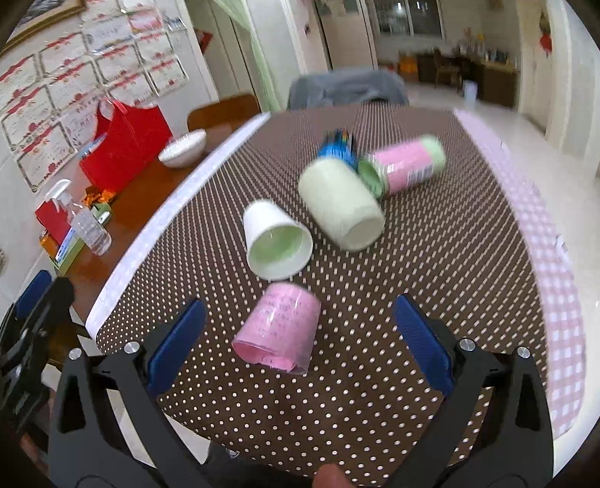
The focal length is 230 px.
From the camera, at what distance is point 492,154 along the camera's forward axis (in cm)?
35.1

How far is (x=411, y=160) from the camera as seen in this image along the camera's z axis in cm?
29.6

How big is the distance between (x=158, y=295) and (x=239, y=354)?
7.33 inches

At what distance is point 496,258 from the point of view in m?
0.214

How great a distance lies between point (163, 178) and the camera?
60.2 centimetres

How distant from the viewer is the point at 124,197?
0.615m

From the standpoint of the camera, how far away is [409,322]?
94 millimetres

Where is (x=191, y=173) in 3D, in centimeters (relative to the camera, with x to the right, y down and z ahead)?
(-28.9, -18.5, 55.9)

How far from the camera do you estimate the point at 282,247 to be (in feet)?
0.914

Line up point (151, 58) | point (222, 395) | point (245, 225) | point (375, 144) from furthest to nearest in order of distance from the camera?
point (151, 58)
point (375, 144)
point (245, 225)
point (222, 395)

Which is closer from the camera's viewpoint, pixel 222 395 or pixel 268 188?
pixel 222 395

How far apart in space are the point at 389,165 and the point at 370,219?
105 mm

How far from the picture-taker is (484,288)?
0.198 meters

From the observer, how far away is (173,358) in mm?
74

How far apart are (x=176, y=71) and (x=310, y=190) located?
1.414 metres

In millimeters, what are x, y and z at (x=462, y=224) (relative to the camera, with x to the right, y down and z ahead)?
(219, -23, 262)

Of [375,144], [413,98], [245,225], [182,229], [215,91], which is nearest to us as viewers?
[245,225]

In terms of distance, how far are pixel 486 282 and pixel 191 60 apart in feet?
5.790

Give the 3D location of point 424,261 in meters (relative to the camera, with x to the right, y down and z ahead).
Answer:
(0.144, 0.021, 0.244)

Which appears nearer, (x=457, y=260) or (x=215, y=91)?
(x=457, y=260)

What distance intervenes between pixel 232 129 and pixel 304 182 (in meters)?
0.593

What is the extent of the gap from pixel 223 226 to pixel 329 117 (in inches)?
18.09

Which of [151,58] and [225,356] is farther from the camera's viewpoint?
[151,58]
